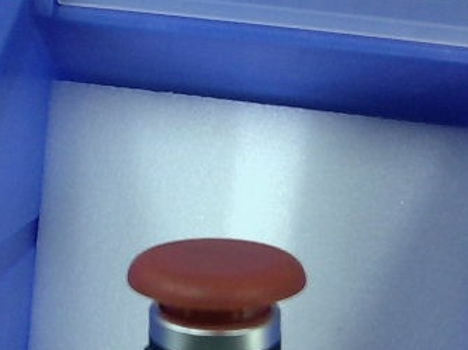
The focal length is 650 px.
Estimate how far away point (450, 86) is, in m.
0.213
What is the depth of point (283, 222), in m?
0.244
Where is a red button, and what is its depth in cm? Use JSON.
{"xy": [205, 281], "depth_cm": 13.7}
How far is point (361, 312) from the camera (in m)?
0.247
